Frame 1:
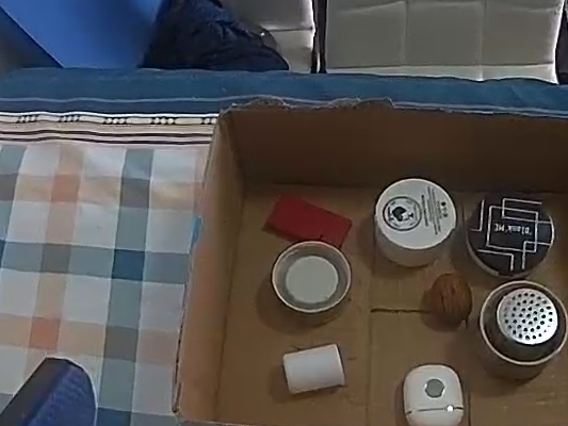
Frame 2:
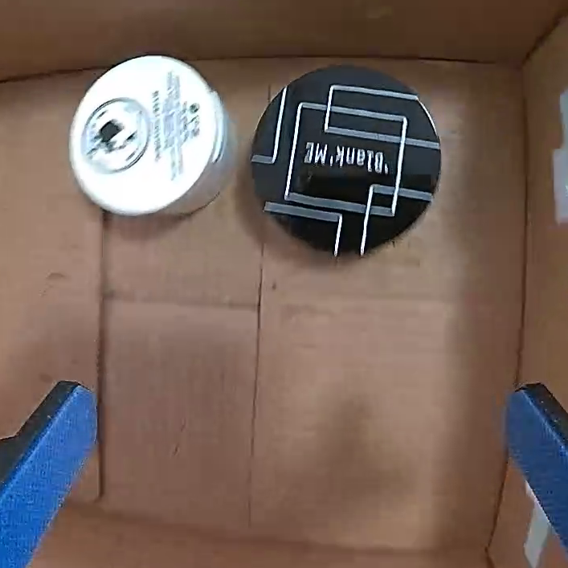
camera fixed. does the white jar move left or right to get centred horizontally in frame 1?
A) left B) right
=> A) left
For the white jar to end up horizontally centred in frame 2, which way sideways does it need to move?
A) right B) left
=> A) right
